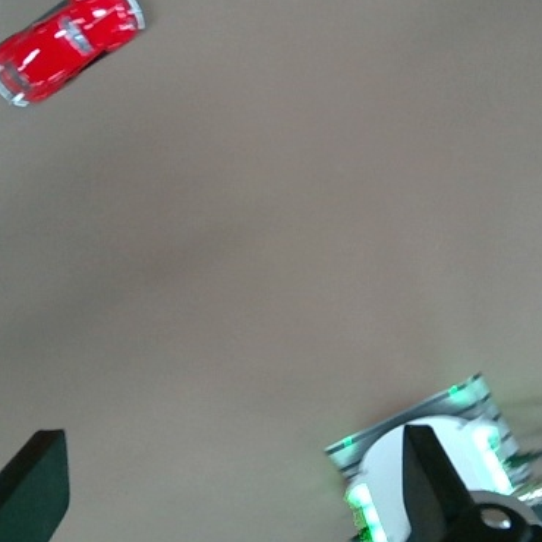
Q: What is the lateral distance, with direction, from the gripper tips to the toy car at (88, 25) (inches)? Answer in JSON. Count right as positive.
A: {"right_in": -4.6}
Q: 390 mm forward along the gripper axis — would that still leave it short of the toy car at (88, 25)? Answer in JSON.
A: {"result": false}
